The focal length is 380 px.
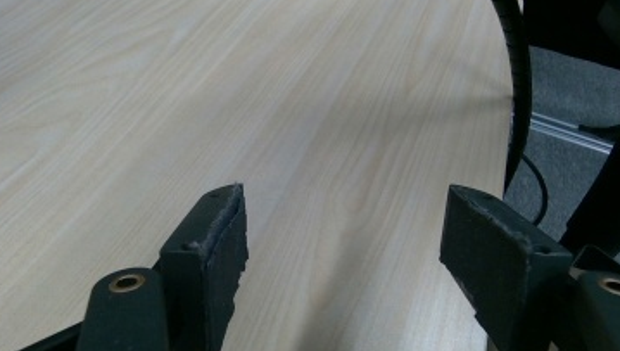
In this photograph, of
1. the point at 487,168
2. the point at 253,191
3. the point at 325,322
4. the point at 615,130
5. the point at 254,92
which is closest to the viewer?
the point at 325,322

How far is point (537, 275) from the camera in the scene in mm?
69

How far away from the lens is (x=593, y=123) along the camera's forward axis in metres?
1.21

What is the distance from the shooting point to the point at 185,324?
7.1cm

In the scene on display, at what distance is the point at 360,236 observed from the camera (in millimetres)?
174

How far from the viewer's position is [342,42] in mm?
273

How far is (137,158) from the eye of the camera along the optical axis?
192 millimetres

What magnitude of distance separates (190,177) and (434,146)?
5.32 inches

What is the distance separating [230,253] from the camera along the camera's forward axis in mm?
86

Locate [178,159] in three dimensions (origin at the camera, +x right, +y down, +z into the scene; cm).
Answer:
(-6.8, -0.8, 19.3)

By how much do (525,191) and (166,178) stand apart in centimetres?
107.1

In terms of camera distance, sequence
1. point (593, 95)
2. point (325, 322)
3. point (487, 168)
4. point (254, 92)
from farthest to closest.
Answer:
1. point (593, 95)
2. point (254, 92)
3. point (487, 168)
4. point (325, 322)

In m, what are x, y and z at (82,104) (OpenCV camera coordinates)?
(-0.130, -0.040, 0.213)

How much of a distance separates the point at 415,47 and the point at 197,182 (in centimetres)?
18.8

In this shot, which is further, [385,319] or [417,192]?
[417,192]

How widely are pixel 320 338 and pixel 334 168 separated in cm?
8.7

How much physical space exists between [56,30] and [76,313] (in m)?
0.20

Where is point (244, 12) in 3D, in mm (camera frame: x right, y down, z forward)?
(-50, -122, 286)

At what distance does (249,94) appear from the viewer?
22.9 centimetres

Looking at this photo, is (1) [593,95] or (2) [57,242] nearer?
(2) [57,242]

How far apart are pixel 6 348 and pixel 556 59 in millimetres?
1753

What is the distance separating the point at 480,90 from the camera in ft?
0.82

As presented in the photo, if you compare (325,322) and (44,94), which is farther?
(44,94)
